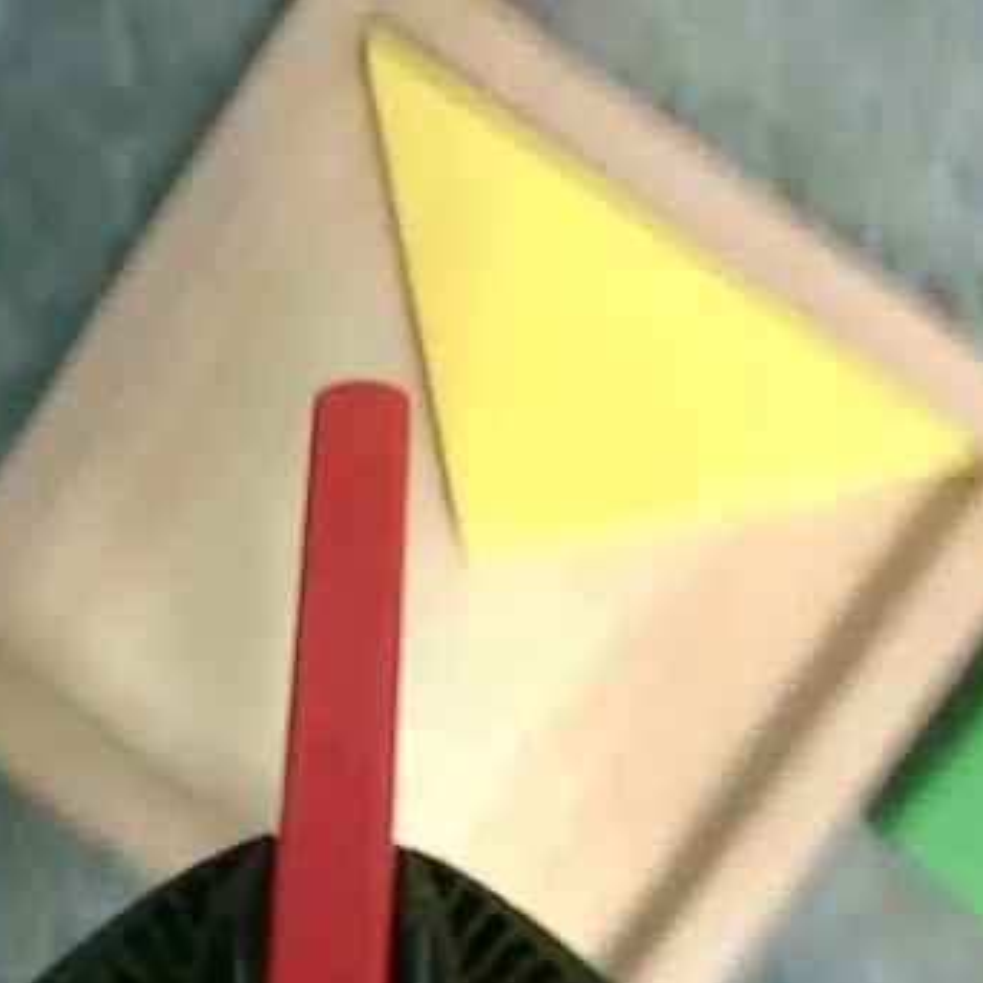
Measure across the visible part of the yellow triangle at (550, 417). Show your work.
Real size ≈ 5.0 cm
Edges: (463, 542), (677, 236)
Size in the image = √((677 − 463)² + (542 − 236)²) = 373 px
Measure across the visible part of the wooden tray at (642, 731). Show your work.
Real size ≈ 12.5 cm
Edges: (111, 290), (856, 805)
Size in the image = √((856 − 111)² + (805 − 290)²) = 906 px
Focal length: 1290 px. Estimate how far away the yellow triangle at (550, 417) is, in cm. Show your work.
Distance from the camera = focal length × real size ÷ size in the image = 1290 × 5.0 ÷ 373 = 17.3 cm
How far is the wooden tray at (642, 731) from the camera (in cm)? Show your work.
Distance from the camera = focal length × real size ÷ size in the image = 1290 × 12.5 ÷ 906 = 17.8 cm
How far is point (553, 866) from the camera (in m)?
0.188
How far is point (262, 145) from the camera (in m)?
0.178
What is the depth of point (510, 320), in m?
0.176
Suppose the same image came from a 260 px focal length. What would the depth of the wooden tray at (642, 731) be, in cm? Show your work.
Distance from the camera = focal length × real size ÷ size in the image = 260 × 12.5 ÷ 906 = 3.6 cm
